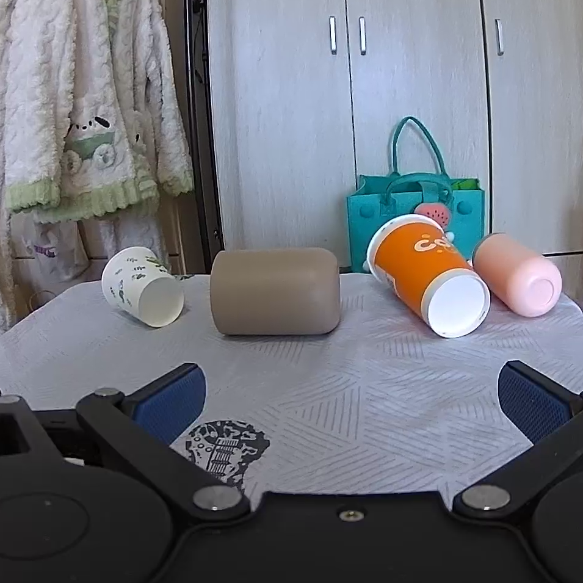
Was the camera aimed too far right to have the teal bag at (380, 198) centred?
no

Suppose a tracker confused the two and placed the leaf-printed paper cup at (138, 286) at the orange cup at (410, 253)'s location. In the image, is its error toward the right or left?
right

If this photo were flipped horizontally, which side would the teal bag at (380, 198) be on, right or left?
left

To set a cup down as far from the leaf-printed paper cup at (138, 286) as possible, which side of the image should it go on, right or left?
right

